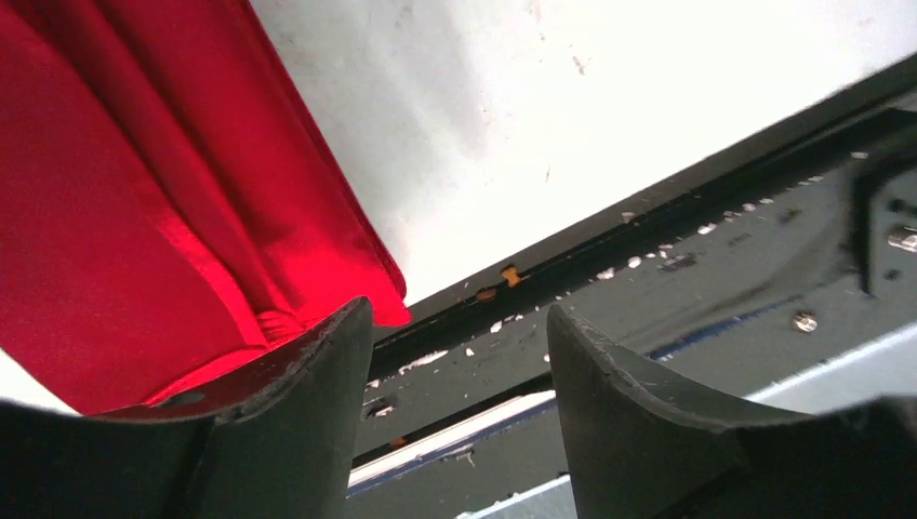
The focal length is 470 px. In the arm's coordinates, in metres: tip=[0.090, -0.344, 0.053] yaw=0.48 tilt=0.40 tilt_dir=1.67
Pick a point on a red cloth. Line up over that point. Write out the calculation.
Red cloth: at (189, 240)
Spot straight below the gripper: (439, 250)
Gap right in the picture ≈ -0.091 m
Gap up in the picture ≈ 0.015 m
Picture right, in the arm's axes = (cos(yaw), sin(yaw)) = (cos(0.48), sin(0.48)) = (0.887, 0.462)
Picture up, in the arm's axes = (-sin(yaw), cos(yaw)) = (-0.462, 0.887)
Move = gap right × picture right + gap up × picture up = -0.091 × (0.887, 0.462) + 0.015 × (-0.462, 0.887) = (-0.088, -0.029) m
Goal = tip + move = (0.090, -0.344) + (-0.088, -0.029) = (0.002, -0.373) m
Distance to move = √((-0.088)² + (-0.029)²) = 0.093 m
Already lined up (within 0.02 m)? 0.093 ≥ 0.02, so no
